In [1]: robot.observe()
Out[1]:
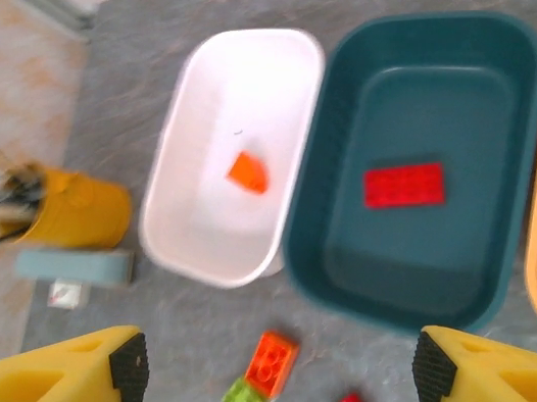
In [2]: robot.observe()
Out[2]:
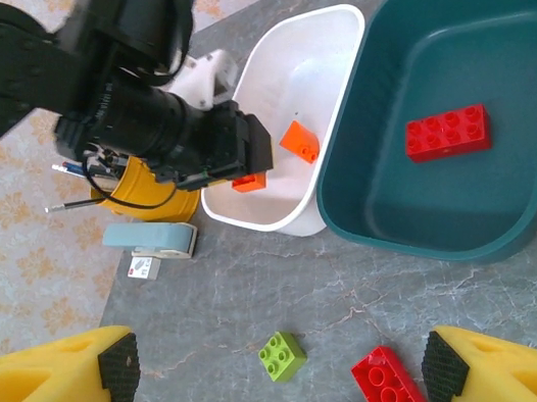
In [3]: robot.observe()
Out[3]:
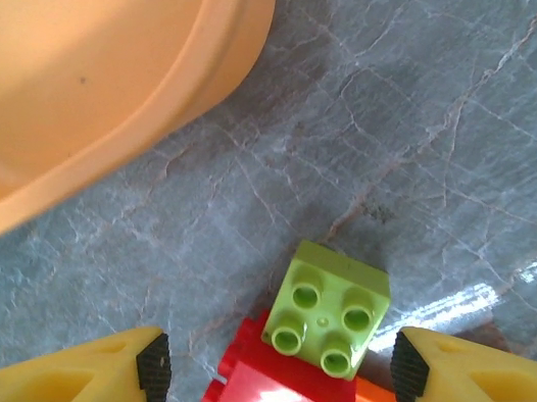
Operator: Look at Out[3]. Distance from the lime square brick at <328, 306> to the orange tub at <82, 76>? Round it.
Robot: 11 cm
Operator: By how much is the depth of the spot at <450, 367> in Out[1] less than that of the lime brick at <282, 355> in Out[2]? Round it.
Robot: 28 cm
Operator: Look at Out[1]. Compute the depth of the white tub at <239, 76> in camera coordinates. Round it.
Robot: 45 cm
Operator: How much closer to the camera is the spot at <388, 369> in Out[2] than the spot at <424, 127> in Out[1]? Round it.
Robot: 6 cm
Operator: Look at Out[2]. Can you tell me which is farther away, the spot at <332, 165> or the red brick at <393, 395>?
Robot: The spot at <332, 165>
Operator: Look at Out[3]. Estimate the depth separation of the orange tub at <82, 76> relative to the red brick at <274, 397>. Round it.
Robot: 2 cm
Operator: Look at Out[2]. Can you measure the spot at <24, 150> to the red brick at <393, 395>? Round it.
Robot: 62 cm
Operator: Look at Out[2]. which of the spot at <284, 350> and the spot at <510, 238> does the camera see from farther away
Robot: The spot at <284, 350>
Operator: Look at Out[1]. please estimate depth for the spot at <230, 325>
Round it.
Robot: 41 cm
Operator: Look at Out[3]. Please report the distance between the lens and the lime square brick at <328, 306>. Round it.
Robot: 12 cm
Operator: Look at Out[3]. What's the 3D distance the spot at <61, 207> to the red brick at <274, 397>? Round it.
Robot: 11 cm
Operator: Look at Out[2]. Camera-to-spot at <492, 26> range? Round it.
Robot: 34 cm
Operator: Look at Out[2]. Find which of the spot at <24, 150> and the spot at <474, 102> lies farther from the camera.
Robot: The spot at <24, 150>
